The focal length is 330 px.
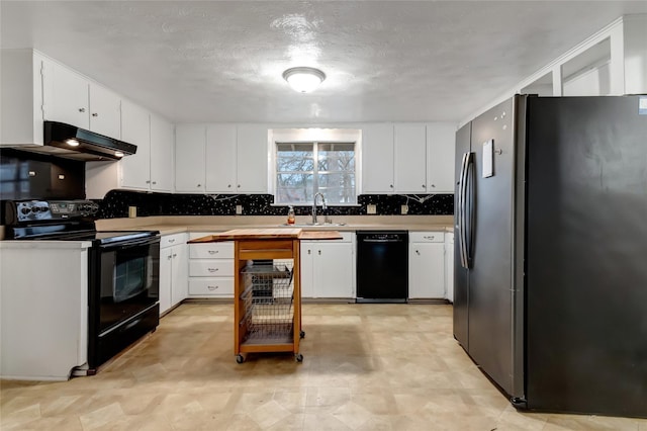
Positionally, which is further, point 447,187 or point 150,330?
point 447,187

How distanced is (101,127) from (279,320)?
2336 millimetres

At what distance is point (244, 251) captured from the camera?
2.38 meters

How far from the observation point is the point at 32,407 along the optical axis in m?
1.88

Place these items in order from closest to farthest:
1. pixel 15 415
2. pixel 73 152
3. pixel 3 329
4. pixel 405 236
pixel 15 415 < pixel 3 329 < pixel 73 152 < pixel 405 236

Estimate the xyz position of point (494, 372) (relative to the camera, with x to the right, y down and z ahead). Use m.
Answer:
(1.07, 0.98, 2.04)

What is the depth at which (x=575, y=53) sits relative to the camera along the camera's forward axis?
7.46ft

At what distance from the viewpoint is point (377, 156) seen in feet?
14.0

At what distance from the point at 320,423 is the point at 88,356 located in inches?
65.4

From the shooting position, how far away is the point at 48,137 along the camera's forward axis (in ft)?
7.45

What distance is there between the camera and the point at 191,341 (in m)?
2.83

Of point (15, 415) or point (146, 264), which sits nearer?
point (15, 415)

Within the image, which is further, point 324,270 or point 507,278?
point 324,270

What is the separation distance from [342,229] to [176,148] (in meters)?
2.40

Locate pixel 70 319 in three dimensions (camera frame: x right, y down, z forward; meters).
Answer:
(-1.68, 0.69, 2.17)

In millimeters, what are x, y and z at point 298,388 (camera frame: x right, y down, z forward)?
(-157, 1090, 2072)

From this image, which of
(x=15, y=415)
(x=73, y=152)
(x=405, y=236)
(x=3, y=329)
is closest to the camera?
(x=15, y=415)

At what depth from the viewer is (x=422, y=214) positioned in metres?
4.48

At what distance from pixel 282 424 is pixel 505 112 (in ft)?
6.95

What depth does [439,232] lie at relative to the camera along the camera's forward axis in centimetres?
394

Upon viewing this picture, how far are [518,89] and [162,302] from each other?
405cm

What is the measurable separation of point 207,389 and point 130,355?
2.99 ft

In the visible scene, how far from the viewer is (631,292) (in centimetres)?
175
